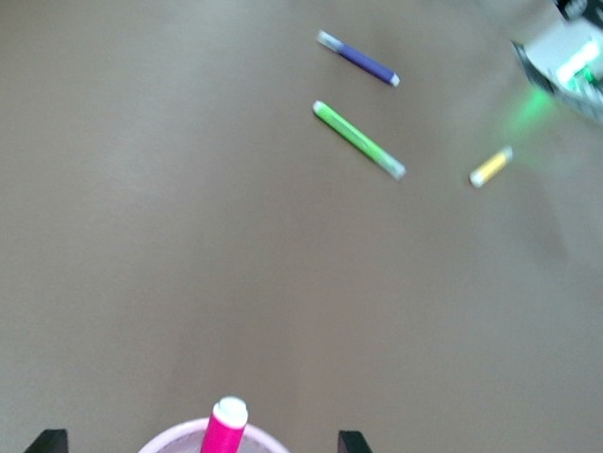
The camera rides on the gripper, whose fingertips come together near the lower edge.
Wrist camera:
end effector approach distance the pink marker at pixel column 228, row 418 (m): 0.021
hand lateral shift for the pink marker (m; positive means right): 0.008
